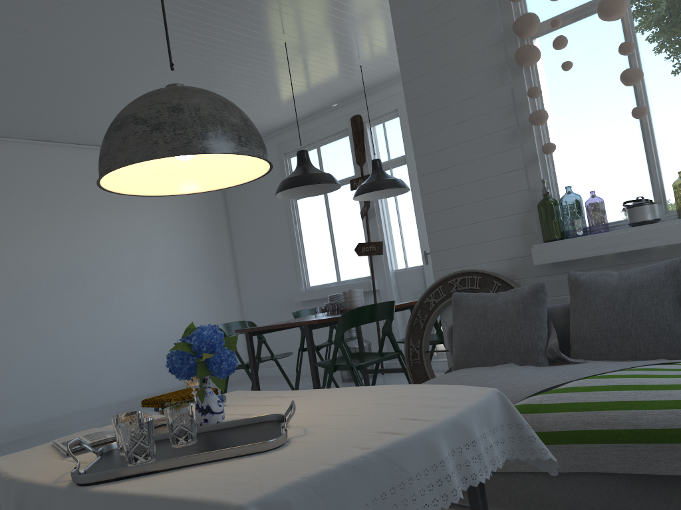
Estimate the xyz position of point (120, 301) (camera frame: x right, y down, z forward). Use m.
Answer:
(-3.05, 0.49, 8.16)

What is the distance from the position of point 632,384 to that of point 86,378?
6.94 metres

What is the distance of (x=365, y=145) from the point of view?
25.6 feet

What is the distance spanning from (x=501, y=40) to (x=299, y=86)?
357cm

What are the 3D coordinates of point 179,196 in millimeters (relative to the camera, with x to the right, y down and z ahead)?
(-2493, -1080, 9152)

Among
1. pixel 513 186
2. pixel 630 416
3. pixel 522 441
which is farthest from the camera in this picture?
pixel 513 186

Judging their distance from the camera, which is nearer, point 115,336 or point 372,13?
point 372,13

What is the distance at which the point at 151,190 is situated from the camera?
2288mm

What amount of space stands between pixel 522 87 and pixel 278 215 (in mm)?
5492

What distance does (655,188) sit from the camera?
11.5 feet

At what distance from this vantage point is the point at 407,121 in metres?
7.34

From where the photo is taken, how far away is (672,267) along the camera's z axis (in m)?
3.05

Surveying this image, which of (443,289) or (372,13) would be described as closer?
(443,289)

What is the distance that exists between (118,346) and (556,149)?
20.9 feet

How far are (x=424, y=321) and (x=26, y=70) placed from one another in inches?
175

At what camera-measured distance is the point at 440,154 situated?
440 centimetres

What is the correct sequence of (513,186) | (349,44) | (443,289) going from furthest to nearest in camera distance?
(349,44), (443,289), (513,186)

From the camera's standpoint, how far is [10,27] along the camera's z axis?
4.82m

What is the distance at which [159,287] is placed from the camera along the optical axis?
28.4 ft

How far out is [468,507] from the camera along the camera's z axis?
2.78m

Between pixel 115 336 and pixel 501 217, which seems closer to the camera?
pixel 501 217

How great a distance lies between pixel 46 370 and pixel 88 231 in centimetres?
190

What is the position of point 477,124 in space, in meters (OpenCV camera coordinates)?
(0.97, -1.00, 4.19)
